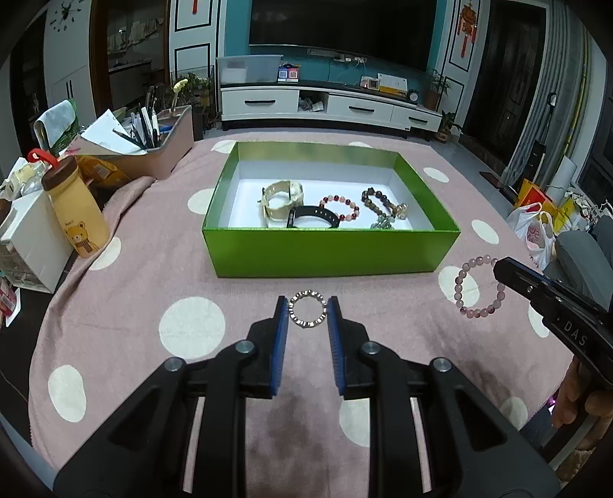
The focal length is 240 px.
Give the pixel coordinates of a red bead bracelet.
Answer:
(341,207)

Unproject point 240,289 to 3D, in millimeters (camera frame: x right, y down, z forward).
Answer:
(-70, 49, 239)

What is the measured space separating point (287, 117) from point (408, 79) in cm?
131.8

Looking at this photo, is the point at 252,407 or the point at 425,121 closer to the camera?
the point at 252,407

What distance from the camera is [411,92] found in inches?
69.49

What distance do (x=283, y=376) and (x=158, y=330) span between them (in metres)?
0.133

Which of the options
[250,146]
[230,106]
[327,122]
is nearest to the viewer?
[250,146]

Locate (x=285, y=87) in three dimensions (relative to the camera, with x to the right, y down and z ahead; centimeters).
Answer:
(-15.9, -115.9, 148.2)

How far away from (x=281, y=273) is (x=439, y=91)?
8.589ft

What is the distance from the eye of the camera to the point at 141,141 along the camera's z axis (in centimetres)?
32.0

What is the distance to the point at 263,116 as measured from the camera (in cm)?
162.2

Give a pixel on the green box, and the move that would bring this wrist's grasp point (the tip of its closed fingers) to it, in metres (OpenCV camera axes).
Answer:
[330,253], offset (0.023, -0.025, 0.100)

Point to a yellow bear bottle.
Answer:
(79, 215)

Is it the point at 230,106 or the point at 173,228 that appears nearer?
the point at 173,228

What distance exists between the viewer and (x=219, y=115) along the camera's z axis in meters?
1.632

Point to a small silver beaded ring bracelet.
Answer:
(307, 314)

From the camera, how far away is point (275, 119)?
169.5 centimetres

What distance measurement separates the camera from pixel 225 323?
210 mm

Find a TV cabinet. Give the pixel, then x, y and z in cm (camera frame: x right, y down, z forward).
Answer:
[330, 107], at (18.9, -108.3, 166.3)

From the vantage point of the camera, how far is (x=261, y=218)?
12.50 inches

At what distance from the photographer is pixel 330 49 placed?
4.859 ft

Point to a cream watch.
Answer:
(282, 199)

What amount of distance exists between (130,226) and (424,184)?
437 millimetres
